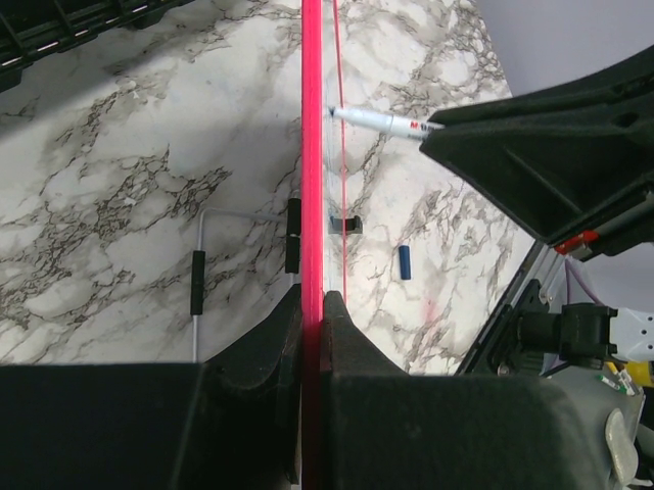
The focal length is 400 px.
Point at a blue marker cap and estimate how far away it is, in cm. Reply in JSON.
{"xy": [405, 255], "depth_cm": 49.1}
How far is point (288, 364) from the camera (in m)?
0.080
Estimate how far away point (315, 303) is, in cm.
11.2
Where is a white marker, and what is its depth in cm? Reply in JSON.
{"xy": [407, 128], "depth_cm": 19.3}
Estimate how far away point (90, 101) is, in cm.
29.7
